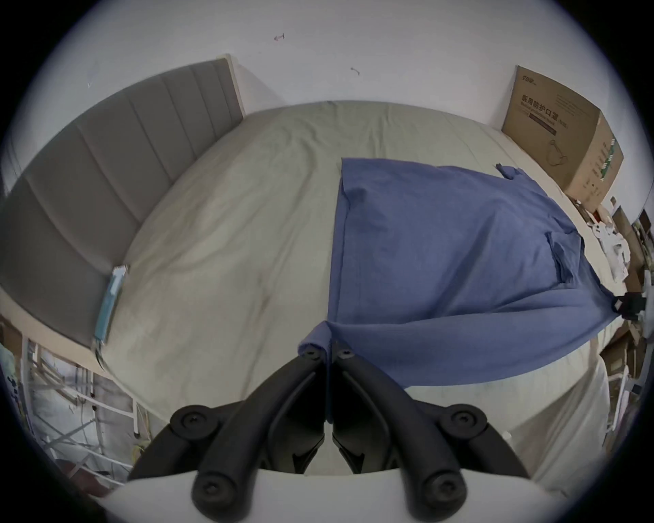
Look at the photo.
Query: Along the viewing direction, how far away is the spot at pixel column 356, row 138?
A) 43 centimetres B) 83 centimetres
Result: A
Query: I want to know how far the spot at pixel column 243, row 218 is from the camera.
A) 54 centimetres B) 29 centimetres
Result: B
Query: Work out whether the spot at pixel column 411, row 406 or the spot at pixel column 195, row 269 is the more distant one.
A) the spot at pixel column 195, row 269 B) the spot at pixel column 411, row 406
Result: A
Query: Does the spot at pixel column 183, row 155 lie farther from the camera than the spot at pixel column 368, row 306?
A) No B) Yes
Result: B
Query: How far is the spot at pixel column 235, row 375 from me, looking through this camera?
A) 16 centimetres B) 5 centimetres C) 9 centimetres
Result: A
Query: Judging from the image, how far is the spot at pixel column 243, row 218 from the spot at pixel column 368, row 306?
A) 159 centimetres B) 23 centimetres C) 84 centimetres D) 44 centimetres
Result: B
